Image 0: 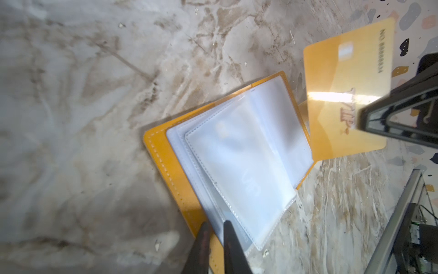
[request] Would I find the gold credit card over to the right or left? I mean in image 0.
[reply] right
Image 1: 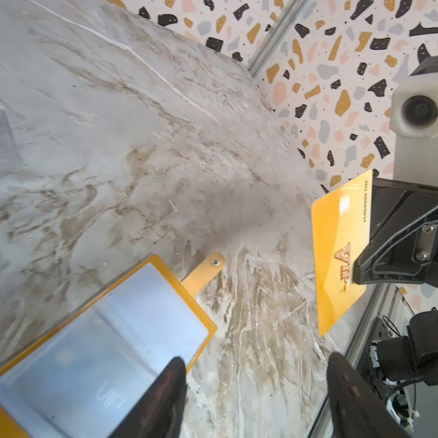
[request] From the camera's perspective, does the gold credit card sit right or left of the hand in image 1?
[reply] right
